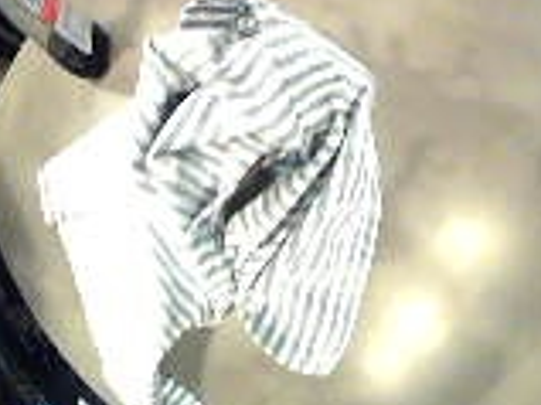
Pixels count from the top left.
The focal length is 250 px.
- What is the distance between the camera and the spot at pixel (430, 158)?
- Roughly 19.8 centimeters
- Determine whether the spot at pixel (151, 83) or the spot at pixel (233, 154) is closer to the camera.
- The spot at pixel (151, 83)
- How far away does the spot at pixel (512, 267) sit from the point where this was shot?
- Roughly 18.5 centimeters
